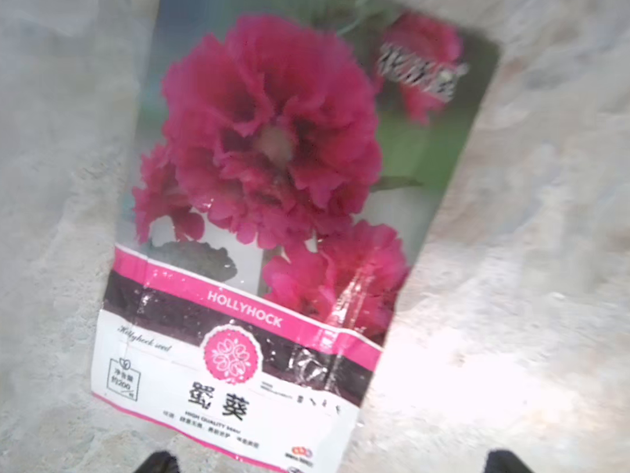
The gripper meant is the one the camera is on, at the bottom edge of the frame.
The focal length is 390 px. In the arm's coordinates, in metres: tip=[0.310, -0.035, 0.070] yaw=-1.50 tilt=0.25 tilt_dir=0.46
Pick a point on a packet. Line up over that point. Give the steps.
Packet: at (311, 97)
Spot straight below the gripper: (344, 342)
Gap right in the image ≈ -0.012 m
Gap up in the image ≈ 0.086 m
Image right, in the arm's axes = (cos(yaw), sin(yaw)) = (cos(-1.50), sin(-1.50)) = (0.071, -0.997)
Image up, in the arm's axes = (-sin(yaw), cos(yaw)) = (0.997, 0.071)
Move = gap right × image right + gap up × image up = -0.012 × (0.071, -0.997) + 0.086 × (0.997, 0.071) = (0.085, 0.018) m
Target = tip + move = (0.310, -0.035) + (0.085, 0.018) = (0.395, -0.017) m
Distance to move = √(0.085² + 0.018²) = 0.087 m
Already lined up (within 0.02 m)? 0.087 ≥ 0.02, so no
